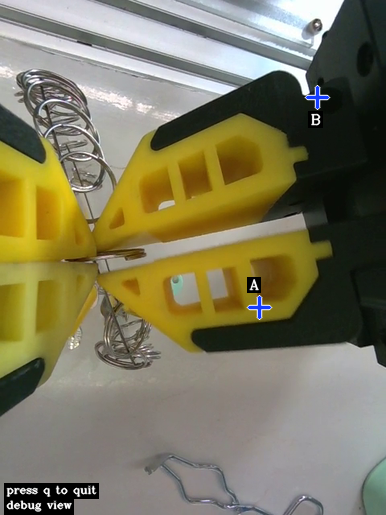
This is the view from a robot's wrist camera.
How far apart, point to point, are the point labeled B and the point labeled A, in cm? 5.0
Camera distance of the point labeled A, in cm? 7.4
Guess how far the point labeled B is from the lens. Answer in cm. 7.2
